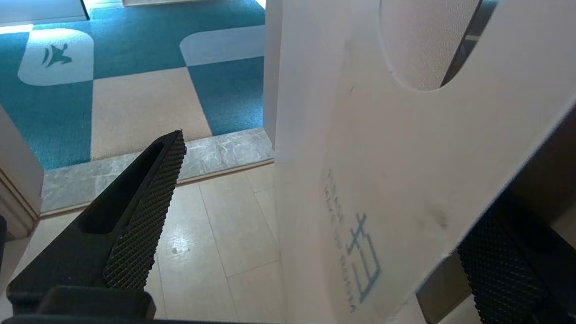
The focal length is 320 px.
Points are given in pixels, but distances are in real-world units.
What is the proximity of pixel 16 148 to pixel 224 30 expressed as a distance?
1.523m

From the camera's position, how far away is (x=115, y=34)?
210.1 cm

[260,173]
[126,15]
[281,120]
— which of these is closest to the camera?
[281,120]

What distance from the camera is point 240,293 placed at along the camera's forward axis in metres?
0.991

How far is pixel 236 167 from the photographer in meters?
1.333

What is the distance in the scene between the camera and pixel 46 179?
4.032ft

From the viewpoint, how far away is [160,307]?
0.947 m

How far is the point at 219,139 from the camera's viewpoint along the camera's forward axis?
1.443 m

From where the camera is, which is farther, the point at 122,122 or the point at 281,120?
the point at 122,122

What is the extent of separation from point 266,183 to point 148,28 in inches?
63.24

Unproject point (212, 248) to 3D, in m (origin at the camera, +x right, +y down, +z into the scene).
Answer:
(-0.262, 0.294, 1.095)

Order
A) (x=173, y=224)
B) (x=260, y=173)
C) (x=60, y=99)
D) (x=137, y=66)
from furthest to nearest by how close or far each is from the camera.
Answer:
(x=137, y=66) > (x=60, y=99) > (x=260, y=173) > (x=173, y=224)

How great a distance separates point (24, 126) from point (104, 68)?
1.778 ft

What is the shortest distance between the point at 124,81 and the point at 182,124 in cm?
52.0

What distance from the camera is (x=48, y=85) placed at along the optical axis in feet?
5.467

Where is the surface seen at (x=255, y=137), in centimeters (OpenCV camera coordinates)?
(-15.2, -11.1, 146.4)

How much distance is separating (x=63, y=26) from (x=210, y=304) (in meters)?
2.206

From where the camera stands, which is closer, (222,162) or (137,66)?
(222,162)

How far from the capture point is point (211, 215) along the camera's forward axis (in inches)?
46.63

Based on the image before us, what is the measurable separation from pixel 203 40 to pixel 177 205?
134.1cm

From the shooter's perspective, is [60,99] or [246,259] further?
[60,99]

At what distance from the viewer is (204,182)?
4.223 feet

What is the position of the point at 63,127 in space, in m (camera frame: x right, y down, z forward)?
(-1.042, -0.159, 1.449)
